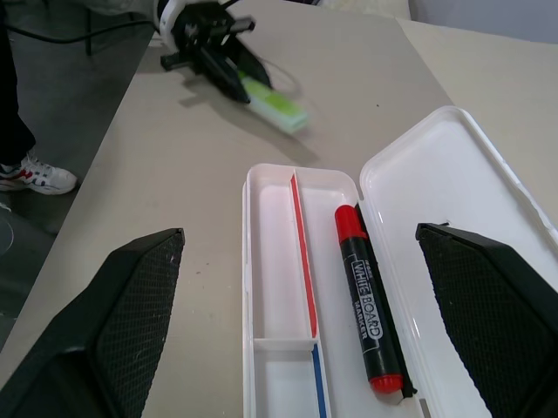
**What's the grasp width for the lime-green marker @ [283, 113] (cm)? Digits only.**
2.7

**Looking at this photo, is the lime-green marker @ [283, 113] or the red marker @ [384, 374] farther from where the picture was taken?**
lime-green marker

